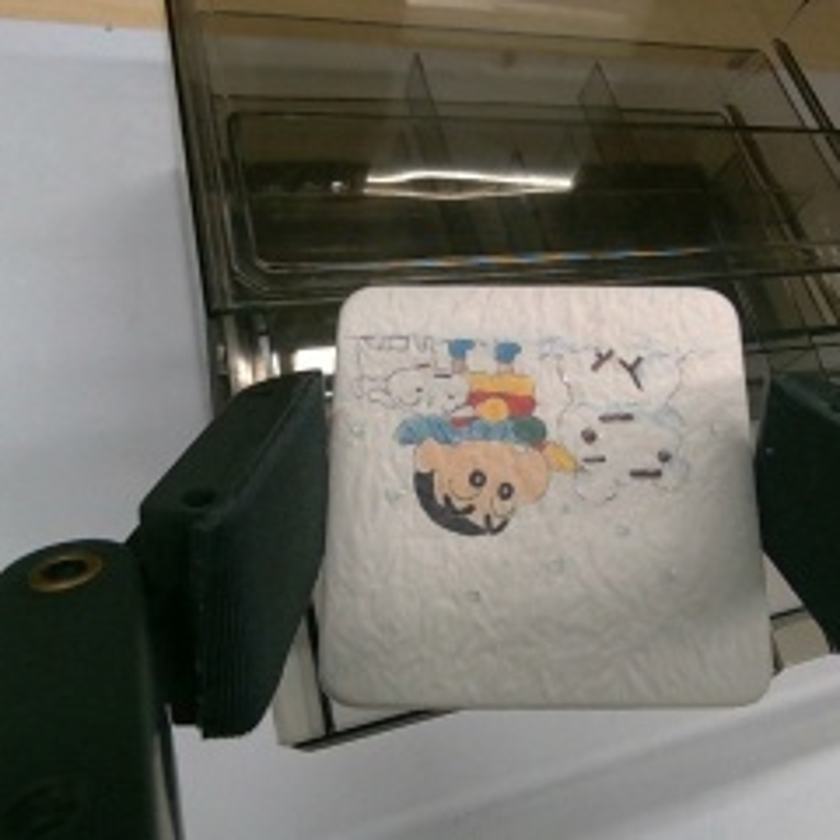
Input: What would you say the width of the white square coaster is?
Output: roughly 2.1in
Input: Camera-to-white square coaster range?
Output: roughly 3.7in
